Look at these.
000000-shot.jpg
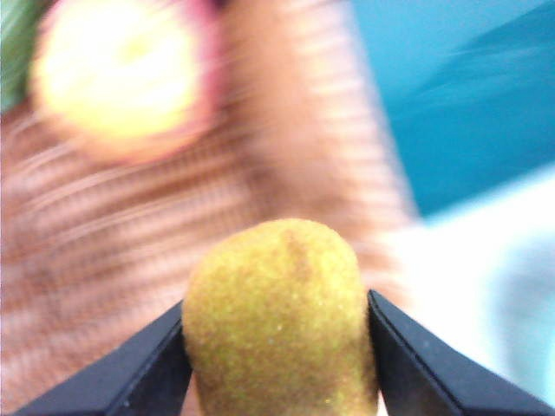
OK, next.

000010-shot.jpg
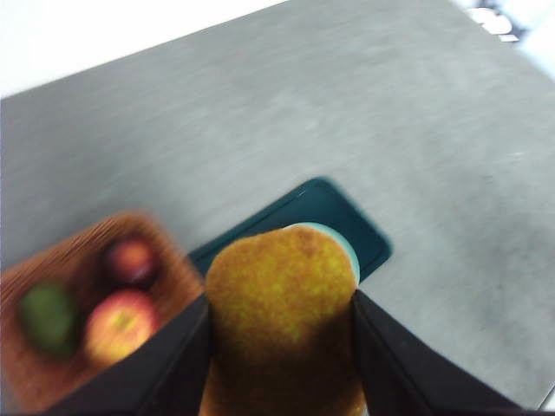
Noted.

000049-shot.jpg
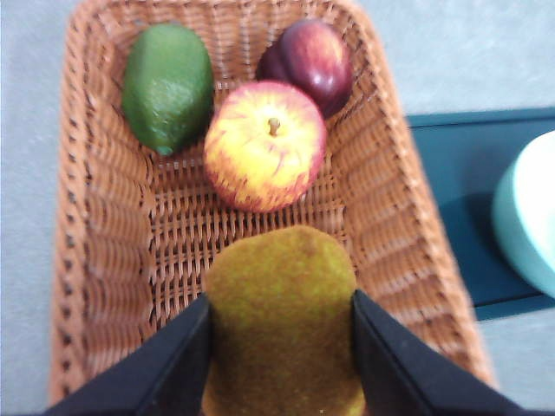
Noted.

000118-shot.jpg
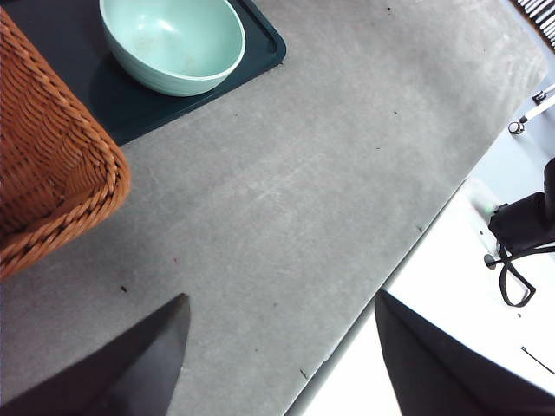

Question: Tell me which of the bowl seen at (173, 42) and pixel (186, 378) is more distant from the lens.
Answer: bowl seen at (173, 42)

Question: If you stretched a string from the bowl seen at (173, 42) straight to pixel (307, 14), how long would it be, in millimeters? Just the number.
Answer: 202

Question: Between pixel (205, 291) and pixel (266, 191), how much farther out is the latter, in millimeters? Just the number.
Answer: 62

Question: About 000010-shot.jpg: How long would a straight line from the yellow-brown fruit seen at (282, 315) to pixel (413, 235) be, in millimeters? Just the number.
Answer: 521

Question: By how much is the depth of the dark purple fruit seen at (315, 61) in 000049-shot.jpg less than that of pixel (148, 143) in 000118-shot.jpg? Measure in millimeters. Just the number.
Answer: 103

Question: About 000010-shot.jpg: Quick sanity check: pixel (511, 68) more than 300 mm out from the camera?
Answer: Yes

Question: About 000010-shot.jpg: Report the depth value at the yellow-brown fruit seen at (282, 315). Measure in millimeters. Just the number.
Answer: 106

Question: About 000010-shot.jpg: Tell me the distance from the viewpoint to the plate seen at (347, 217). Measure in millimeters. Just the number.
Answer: 581

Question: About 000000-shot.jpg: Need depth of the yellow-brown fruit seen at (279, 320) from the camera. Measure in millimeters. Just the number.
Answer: 89

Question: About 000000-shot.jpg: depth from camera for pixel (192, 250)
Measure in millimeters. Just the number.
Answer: 209

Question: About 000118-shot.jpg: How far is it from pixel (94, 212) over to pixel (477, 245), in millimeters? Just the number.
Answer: 432

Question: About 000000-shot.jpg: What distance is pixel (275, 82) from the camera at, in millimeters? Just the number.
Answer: 200

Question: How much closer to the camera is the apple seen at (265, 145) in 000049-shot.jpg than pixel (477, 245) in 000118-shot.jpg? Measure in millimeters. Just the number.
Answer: 281

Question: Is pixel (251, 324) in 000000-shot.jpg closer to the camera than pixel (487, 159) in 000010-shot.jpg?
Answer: Yes

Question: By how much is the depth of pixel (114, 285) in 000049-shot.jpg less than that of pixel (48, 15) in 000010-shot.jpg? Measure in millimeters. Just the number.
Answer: 326

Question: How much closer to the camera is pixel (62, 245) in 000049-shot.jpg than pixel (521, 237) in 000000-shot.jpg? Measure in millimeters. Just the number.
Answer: 61

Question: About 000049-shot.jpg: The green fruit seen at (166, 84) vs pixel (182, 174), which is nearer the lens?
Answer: green fruit seen at (166, 84)

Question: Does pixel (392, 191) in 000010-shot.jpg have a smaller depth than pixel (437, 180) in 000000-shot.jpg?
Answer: No

